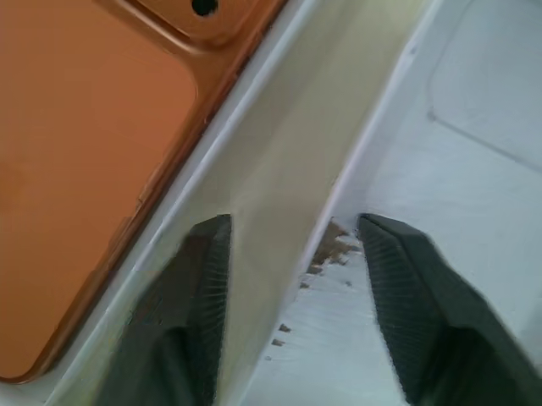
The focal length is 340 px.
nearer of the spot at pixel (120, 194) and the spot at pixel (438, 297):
spot at pixel (438, 297)
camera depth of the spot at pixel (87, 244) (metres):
0.085
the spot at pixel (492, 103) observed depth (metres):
0.109
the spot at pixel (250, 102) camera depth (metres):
0.097
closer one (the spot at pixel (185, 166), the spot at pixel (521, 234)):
spot at pixel (185, 166)
